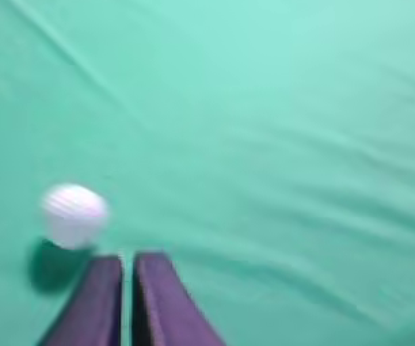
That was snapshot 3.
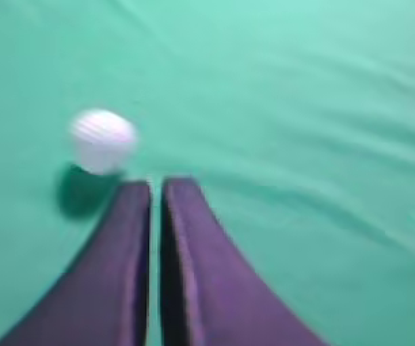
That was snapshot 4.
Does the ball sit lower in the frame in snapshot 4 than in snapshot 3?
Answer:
no
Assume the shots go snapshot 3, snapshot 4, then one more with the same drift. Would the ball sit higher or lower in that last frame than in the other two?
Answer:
higher
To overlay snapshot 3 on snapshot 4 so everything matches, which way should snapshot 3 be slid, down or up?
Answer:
up
